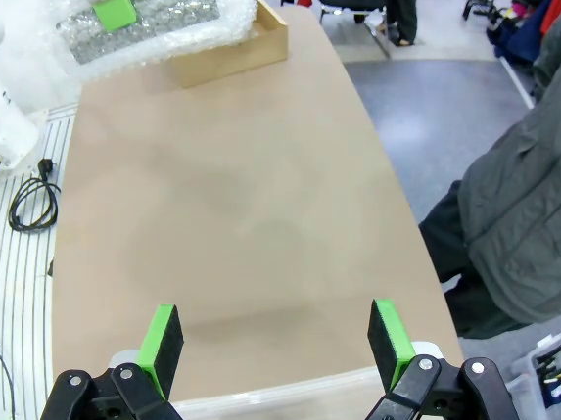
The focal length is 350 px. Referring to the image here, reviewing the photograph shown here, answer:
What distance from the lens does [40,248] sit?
25.92 inches

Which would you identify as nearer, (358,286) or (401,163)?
(358,286)

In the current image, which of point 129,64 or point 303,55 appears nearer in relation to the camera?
point 129,64

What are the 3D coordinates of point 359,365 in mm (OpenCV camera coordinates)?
(106, 206, 436)

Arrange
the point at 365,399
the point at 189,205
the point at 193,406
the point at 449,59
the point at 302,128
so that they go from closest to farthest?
the point at 193,406 < the point at 365,399 < the point at 189,205 < the point at 302,128 < the point at 449,59

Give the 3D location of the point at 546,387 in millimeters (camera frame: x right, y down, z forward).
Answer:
(1134, 745, 1065)

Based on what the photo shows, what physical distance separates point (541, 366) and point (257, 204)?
1443mm

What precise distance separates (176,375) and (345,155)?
17.45 inches

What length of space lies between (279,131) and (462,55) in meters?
2.43

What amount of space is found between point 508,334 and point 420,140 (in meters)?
1.11

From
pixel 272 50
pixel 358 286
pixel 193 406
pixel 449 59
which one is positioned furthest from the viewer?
pixel 449 59

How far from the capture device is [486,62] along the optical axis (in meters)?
2.30

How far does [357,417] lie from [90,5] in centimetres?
51.0

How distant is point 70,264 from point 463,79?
251.8 cm

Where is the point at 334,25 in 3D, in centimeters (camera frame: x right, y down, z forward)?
(40.9, -137.0, 240.1)

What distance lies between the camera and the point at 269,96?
68.6 cm

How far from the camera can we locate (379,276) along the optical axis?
500mm

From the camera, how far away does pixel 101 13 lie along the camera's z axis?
174 millimetres

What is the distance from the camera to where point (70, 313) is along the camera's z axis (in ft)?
1.53

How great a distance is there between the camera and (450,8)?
107.64 inches

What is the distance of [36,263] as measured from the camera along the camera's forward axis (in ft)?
2.10

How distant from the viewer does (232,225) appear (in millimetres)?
542

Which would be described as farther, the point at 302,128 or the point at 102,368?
the point at 302,128
